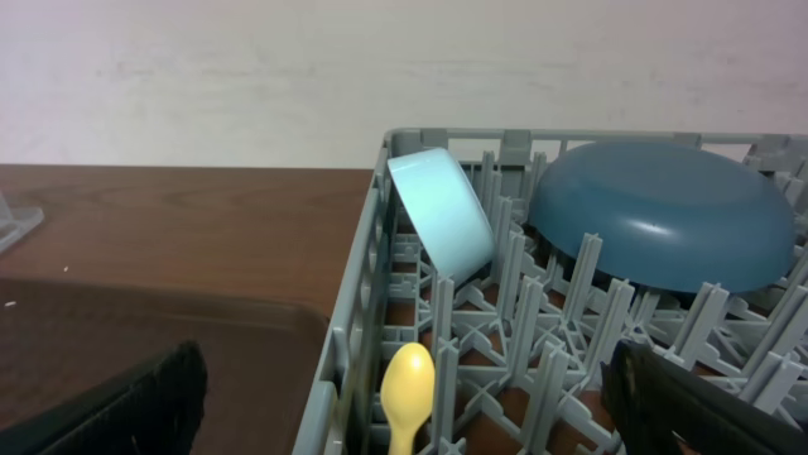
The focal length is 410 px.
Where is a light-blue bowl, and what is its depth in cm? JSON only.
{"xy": [433, 185], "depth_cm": 29.3}
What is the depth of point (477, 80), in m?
0.555
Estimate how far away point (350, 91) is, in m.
0.570
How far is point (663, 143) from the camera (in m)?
0.385
